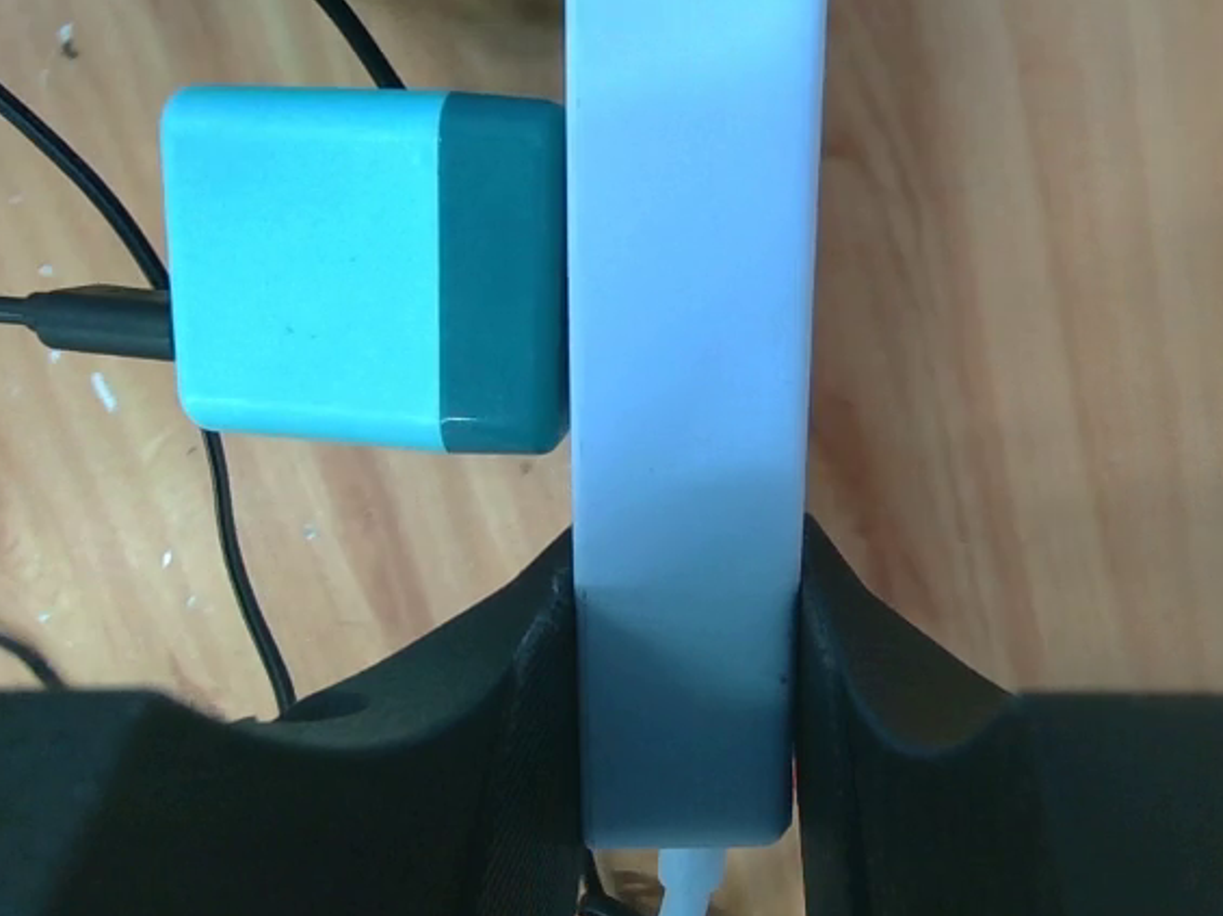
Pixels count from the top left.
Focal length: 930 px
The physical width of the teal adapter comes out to 4.5 cm.
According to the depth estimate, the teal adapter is 10.1 cm from the camera.
